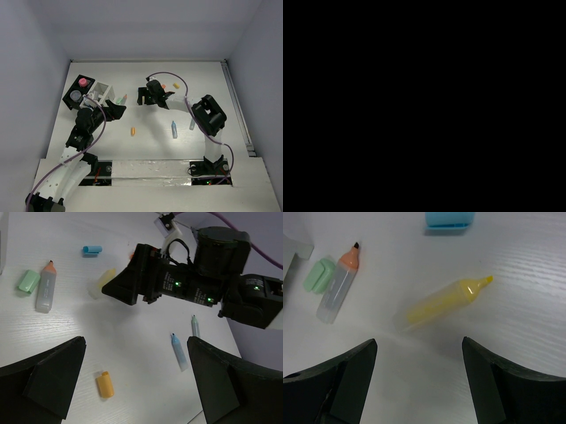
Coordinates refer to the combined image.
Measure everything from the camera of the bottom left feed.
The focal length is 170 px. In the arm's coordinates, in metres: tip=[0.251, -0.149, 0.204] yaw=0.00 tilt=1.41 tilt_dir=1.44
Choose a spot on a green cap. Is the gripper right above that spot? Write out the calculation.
Green cap: at (28, 281)
Where the gripper would land: (67, 372)
Gap right in the picture ~ -0.095 m
Gap up in the picture ~ 0.136 m
Picture right, in the arm's axes = (cos(yaw), sin(yaw)) = (cos(0.00), sin(0.00)) = (1.000, 0.000)
Picture up, in the arm's axes = (-sin(yaw), cos(yaw)) = (0.000, 1.000)
Move = gap right * picture right + gap up * picture up = -0.095 * (1.000, 0.000) + 0.136 * (0.000, 1.000) = (-0.095, 0.136) m
Target = tip + move = (0.251, -0.149) + (-0.095, 0.136) = (0.156, -0.013) m
Distance to move = sqrt((-0.095)**2 + 0.136**2) = 0.166 m
Lined up (within 0.02 m)? 0.166 >= 0.02, so no
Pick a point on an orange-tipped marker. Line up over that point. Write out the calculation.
Orange-tipped marker: at (44, 287)
Where the gripper would land: (67, 372)
Gap right in the picture ~ -0.071 m
Gap up in the picture ~ 0.138 m
Picture right, in the arm's axes = (cos(yaw), sin(yaw)) = (cos(0.00), sin(0.00)) = (1.000, 0.000)
Picture up, in the arm's axes = (-sin(yaw), cos(yaw)) = (0.000, 1.000)
Move = gap right * picture right + gap up * picture up = -0.071 * (1.000, 0.000) + 0.138 * (0.000, 1.000) = (-0.071, 0.138) m
Target = tip + move = (0.251, -0.149) + (-0.071, 0.138) = (0.180, -0.011) m
Distance to move = sqrt((-0.071)**2 + 0.138**2) = 0.155 m
Lined up to begin with (within 0.02 m)? 0.155 >= 0.02, so no
